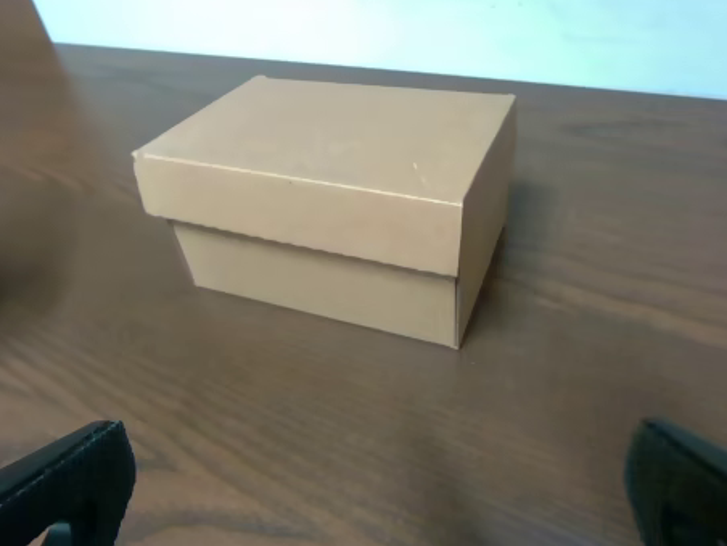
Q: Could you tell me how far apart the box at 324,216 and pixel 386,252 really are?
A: 37 mm
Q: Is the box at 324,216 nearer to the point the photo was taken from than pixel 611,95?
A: yes
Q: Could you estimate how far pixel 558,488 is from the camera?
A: 237 mm
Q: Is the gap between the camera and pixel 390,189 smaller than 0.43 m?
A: yes
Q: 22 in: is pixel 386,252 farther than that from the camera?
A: no
